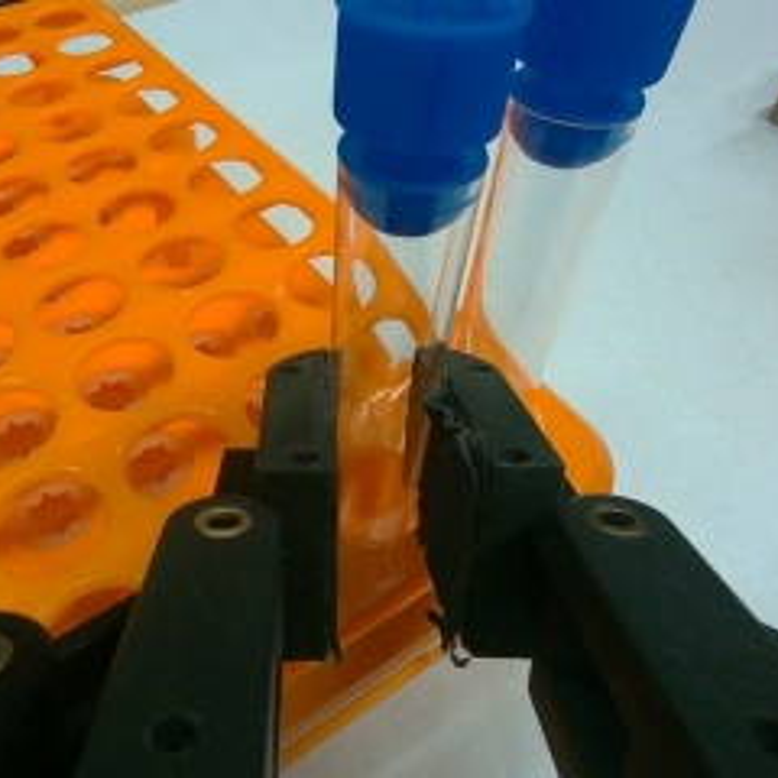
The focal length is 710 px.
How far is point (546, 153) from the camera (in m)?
0.066
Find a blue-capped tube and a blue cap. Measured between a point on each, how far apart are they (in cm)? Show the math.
Blue-capped tube: at (601, 43), depth ≈ 5.7 cm
Blue cap: at (423, 50), depth ≈ 5.0 cm
Offset across the image ≈ 1.6 cm
Depth offset = 5.7 - 5.0 = 0.7 cm
Total distance = √(offset across the image² + depth offset²) = √(1.6² + 0.7²) = 1.7 cm
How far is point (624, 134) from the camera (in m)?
0.064
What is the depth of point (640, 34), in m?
0.056
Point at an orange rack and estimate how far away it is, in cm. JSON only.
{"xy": [17, 241], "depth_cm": 15.7}
